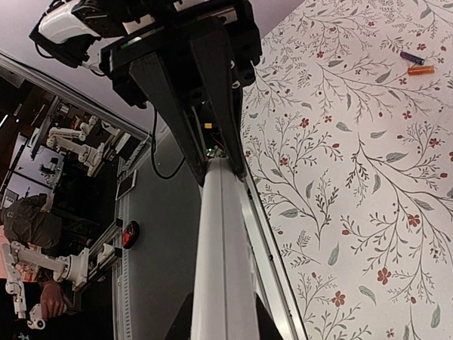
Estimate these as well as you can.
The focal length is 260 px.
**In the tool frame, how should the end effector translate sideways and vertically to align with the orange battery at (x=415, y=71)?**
29 cm to the right, 10 cm up

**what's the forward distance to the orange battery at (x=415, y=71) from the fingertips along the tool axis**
26 cm

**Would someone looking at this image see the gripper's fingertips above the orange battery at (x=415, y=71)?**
no

